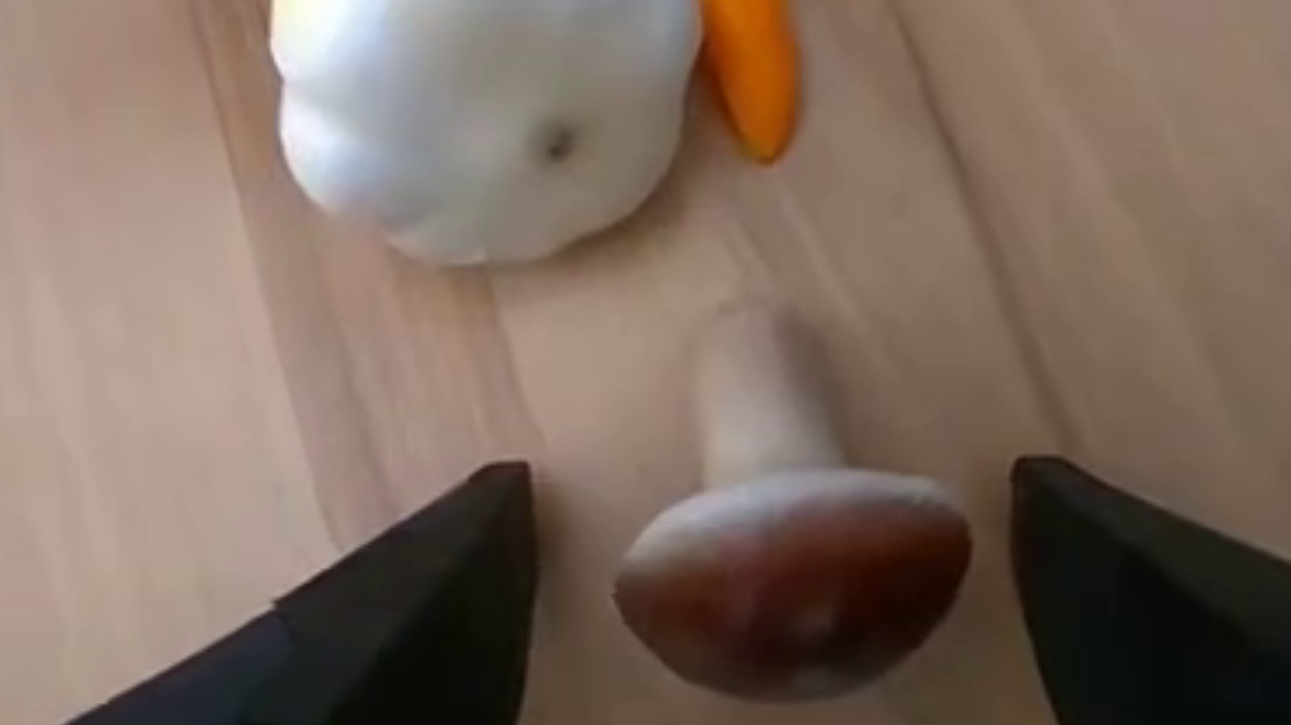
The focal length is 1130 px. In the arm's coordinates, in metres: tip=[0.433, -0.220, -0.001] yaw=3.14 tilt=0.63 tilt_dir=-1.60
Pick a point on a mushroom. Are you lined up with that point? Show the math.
Mushroom: at (789, 522)
Going straight down, the gripper lands at: (775, 536)
Error right in the picture: about -0.002 m
Error up in the picture: about -0.002 m
Picture right, in the arm's axes = (cos(yaw), sin(yaw)) = (cos(3.14), sin(3.14)) = (-1.000, 0.002)
Picture up, in the arm's axes = (-sin(yaw), cos(yaw)) = (-0.002, -1.000)
Move = error right * picture right + error up * picture up = -0.002 * (-1.000, 0.002) + (-0.002) * (-0.002, -1.000) = (0.002, 0.002) m
New position = tip + move = (0.433, -0.220) + (0.002, 0.002) = (0.435, -0.218) m
Length of the move = sqrt(0.002^2 + 0.002^2) = 0.003 m
Lined up (within 0.02 m)? 0.003 < 0.02, so yes
